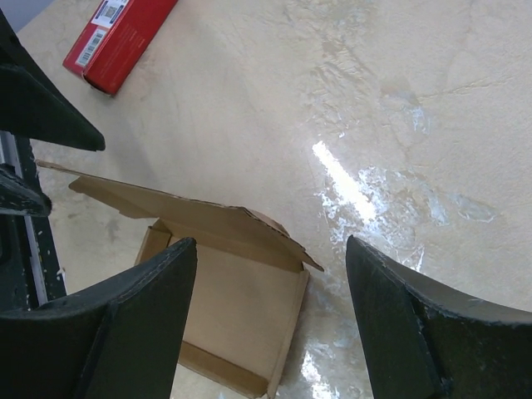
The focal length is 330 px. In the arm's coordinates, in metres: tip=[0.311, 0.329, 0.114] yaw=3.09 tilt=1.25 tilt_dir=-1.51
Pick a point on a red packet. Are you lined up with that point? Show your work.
Red packet: at (120, 37)
Spot straight below the gripper: (314, 274)
Gap right in the picture ≈ -0.189 m
Gap up in the picture ≈ 0.253 m
Picture right, in the arm's axes = (cos(yaw), sin(yaw)) = (cos(3.09), sin(3.09)) = (-0.999, 0.052)
Picture up, in the arm's axes = (-sin(yaw), cos(yaw)) = (-0.052, -0.999)
Move = gap right · picture right + gap up · picture up = -0.189 · (-0.999, 0.052) + 0.253 · (-0.052, -0.999) = (0.176, -0.263) m
Target = tip + move = (0.311, 0.329) + (0.176, -0.263) = (0.487, 0.066) m
Distance to move = √(0.176² + (-0.263)²) = 0.316 m
Lined up (within 0.02 m)? 0.316 ≥ 0.02, so no
